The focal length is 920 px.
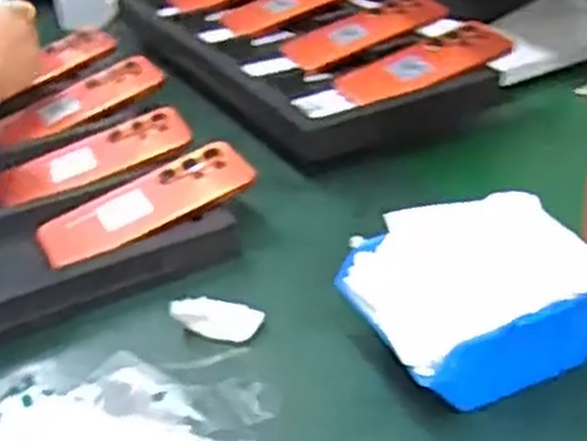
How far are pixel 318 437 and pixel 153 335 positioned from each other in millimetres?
154

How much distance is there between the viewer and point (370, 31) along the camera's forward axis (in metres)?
0.941

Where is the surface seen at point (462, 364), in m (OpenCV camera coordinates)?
(0.098, 0.083, 0.523)

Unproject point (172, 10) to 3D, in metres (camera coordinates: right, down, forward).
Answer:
(-0.140, -0.244, 1.074)

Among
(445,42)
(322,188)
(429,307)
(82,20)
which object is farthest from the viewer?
(82,20)

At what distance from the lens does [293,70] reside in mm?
897

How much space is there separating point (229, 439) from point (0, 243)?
0.915 feet

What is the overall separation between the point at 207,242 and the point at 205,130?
6.62 inches

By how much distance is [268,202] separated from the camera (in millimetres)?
761

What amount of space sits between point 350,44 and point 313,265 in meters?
0.322

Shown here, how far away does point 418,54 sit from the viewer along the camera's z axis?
2.890 feet

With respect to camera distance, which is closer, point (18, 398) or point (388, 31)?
point (18, 398)

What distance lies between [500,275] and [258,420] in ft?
0.570

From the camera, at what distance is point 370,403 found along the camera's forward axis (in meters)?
0.573

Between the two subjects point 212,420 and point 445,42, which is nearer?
point 212,420

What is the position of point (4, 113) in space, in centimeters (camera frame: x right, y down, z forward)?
(-28.1, -10.4, 90.6)

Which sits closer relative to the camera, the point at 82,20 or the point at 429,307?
the point at 429,307

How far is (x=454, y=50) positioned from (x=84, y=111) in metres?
0.359

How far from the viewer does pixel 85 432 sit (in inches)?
22.16

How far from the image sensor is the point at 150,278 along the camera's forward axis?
0.673m

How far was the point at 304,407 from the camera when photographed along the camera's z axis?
1.886 ft

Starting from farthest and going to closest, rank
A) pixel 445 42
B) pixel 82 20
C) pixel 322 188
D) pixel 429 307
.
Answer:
pixel 82 20 > pixel 445 42 > pixel 322 188 > pixel 429 307

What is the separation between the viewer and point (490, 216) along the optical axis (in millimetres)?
595
